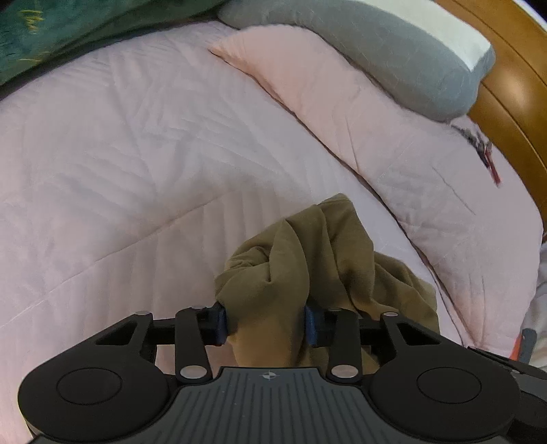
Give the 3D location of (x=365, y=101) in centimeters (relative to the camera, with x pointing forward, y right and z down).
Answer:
(30.7, 12.8, -18.4)

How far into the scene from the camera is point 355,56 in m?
0.335

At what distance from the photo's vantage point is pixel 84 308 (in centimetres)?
13.7

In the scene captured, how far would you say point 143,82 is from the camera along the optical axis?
27.2cm

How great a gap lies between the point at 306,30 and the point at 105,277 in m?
0.481

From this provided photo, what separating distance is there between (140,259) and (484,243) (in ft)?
1.228

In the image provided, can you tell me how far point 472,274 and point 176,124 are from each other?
0.383 meters

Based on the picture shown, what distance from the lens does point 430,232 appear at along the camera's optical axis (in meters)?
0.262

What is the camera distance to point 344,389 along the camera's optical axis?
5.3cm

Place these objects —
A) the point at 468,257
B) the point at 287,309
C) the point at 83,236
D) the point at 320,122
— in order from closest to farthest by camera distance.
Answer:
1. the point at 287,309
2. the point at 83,236
3. the point at 468,257
4. the point at 320,122

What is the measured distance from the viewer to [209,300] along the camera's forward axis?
171mm

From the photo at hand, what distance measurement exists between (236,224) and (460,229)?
0.263 m

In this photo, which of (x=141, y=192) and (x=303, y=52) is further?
(x=303, y=52)

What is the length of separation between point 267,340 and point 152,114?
0.264 metres

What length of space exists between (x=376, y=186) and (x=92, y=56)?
50.1 centimetres

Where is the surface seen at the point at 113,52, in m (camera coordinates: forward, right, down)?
(0.295, -0.278, -0.315)

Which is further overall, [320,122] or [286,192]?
[320,122]

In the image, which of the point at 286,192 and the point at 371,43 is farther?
the point at 371,43

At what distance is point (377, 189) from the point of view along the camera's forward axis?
0.934ft

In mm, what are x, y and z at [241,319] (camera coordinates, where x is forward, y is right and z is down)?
(118, -15, 42)

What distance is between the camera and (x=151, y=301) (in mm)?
158

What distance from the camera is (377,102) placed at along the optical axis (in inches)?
12.14

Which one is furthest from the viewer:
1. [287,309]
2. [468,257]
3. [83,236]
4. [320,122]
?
[320,122]
